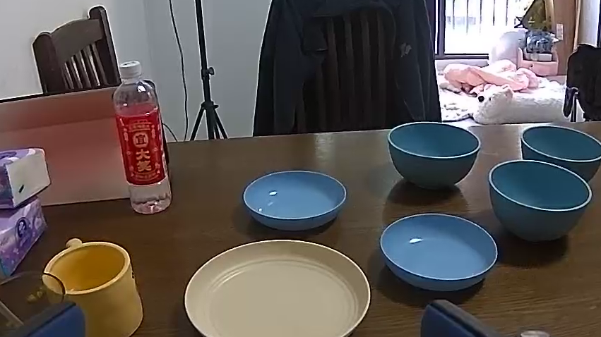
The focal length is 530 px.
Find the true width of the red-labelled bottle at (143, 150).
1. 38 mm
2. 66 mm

2

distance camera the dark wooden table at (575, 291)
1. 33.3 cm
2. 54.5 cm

2

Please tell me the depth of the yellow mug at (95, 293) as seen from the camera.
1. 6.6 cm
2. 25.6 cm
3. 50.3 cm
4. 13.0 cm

3

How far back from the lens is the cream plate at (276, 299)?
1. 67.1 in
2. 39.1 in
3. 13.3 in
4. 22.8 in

4

